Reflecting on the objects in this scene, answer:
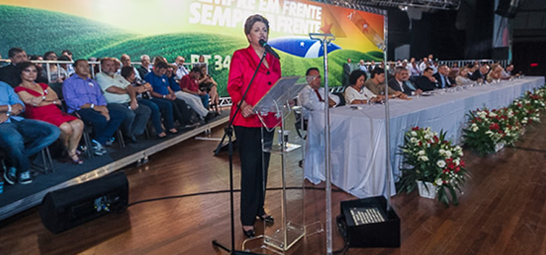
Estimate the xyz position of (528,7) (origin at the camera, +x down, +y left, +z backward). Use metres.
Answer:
(-5.30, -11.30, -15.82)

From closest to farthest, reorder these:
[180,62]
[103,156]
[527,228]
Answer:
[527,228], [103,156], [180,62]

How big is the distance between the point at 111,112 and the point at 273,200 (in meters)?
2.53

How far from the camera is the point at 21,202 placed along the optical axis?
2.74m

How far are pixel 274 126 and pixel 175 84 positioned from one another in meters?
4.68

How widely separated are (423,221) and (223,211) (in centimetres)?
151

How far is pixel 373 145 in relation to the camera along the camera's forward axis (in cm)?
290

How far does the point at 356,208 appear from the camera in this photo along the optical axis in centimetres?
251

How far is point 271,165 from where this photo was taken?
3.97 meters

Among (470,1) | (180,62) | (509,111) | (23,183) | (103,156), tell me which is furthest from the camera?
(470,1)

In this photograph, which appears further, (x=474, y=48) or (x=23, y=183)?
(x=474, y=48)

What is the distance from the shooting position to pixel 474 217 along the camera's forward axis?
2633 mm

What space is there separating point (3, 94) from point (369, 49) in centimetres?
1403

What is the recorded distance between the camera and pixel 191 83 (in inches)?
258

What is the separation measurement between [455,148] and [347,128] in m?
0.95

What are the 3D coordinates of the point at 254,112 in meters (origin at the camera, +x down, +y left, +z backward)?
(-0.08, 0.10, -1.95)

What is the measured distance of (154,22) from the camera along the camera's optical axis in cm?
813

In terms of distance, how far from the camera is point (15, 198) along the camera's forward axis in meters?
2.76

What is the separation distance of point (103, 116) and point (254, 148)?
8.91 ft

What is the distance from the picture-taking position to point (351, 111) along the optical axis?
11.0 feet

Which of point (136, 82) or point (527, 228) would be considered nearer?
point (527, 228)

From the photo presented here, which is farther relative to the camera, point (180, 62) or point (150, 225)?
point (180, 62)

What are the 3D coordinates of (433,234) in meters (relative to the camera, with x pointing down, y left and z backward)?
(0.71, -1.07, -2.37)
